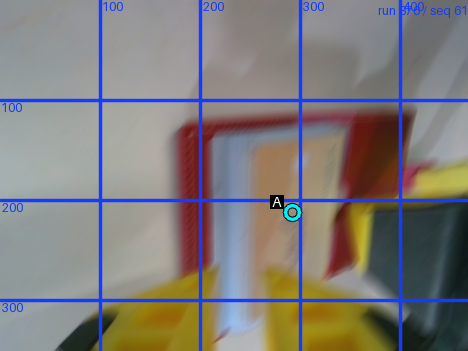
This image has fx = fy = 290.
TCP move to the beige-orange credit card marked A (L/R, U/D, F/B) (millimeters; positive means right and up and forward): [+24, +1, +39]
